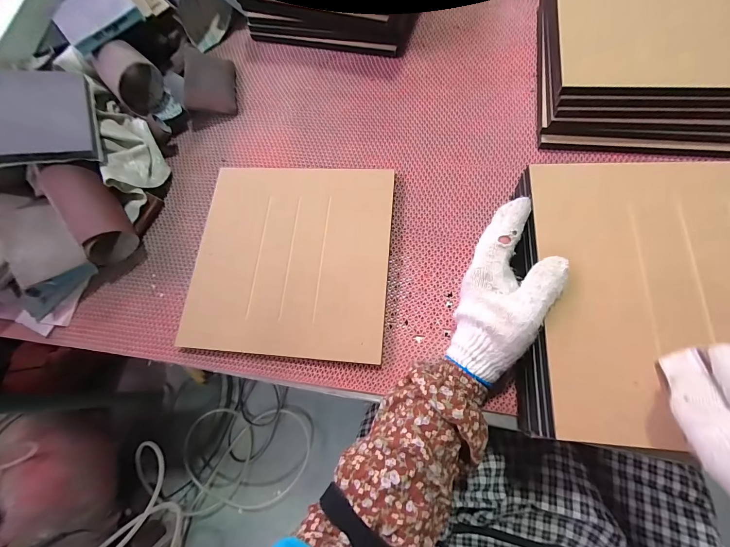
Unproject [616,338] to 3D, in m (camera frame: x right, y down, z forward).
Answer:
(0.207, 0.054, 0.263)

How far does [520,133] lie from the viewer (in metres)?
0.42

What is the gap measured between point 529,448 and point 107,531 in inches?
36.29

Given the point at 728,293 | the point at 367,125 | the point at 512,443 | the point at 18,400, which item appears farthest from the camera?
the point at 18,400

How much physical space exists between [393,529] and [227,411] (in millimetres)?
967

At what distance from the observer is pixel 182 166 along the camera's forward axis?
1.514 ft

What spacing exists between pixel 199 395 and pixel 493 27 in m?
1.19

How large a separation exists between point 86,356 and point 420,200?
111.4 cm

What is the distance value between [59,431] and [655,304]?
3.699 feet

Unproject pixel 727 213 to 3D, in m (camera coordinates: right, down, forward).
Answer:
(0.312, -0.052, 0.275)

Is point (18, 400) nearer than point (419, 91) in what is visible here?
No

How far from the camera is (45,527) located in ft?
2.33

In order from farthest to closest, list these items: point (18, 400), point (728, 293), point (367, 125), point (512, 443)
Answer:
point (18, 400) → point (367, 125) → point (512, 443) → point (728, 293)

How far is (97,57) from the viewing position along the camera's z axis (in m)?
0.42

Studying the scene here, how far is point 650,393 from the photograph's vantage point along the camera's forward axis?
24.3 centimetres

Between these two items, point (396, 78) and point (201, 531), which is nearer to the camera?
point (396, 78)

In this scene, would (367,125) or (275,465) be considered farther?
(275,465)

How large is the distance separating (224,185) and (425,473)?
0.41 m

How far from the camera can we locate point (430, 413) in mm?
279

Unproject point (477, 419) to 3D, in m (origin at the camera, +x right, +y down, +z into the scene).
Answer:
(0.097, 0.127, 0.276)

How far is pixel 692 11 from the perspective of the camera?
0.36 m

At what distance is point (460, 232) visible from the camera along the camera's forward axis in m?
0.39

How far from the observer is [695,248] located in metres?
0.27
